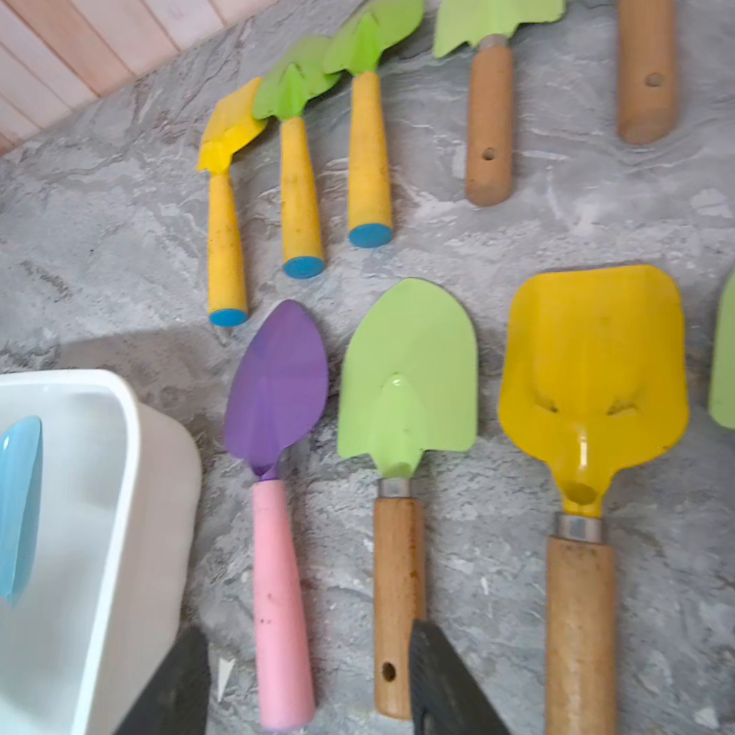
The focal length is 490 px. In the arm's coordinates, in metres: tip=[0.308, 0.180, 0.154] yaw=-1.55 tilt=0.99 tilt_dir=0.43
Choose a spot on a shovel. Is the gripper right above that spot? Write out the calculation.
Shovel: pixel (9, 502)
Spot straight below the gripper: (490, 628)
Error right in the image ≈ -0.206 m
Error up in the image ≈ 0.050 m
Image right, in the arm's axes = (cos(yaw), sin(yaw)) = (cos(-1.55), sin(-1.55)) = (0.021, -1.000)
Image up, in the arm's axes = (-sin(yaw), cos(yaw)) = (1.000, 0.021)
Move = error right × image right + error up × image up = -0.206 × (0.021, -1.000) + 0.050 × (1.000, 0.021) = (0.046, 0.207) m
New position = tip + move = (0.308, 0.180) + (0.046, 0.207) = (0.354, 0.387) m
Distance to move = √(0.046² + 0.207²) = 0.212 m
Lined up (within 0.02 m)? 0.212 ≥ 0.02, so no
